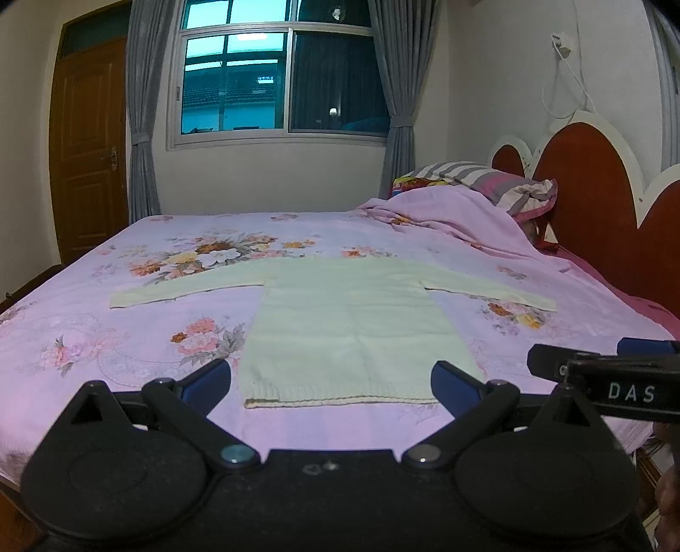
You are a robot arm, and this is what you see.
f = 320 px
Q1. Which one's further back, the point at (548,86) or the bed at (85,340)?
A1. The point at (548,86)

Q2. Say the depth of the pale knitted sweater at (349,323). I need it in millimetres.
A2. About 547 millimetres

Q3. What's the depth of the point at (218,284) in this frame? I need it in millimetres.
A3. About 683 millimetres

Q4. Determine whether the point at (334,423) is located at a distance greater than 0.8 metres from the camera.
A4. No

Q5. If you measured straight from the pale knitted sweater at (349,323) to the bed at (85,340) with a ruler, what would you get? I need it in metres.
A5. About 0.495 metres

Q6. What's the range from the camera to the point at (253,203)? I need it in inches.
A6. About 81.7 inches

